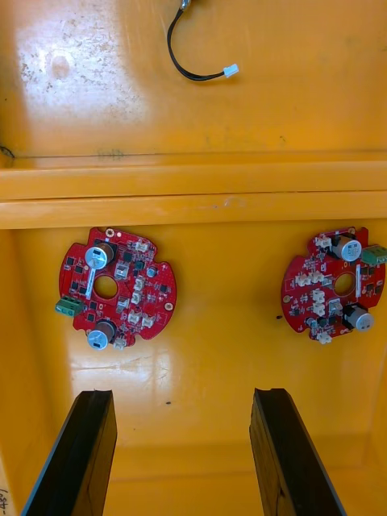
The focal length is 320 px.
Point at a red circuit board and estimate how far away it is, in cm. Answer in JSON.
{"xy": [74, 272], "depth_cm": 24.1}
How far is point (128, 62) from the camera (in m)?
0.203
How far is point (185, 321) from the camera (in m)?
0.260
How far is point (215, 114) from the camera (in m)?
0.214
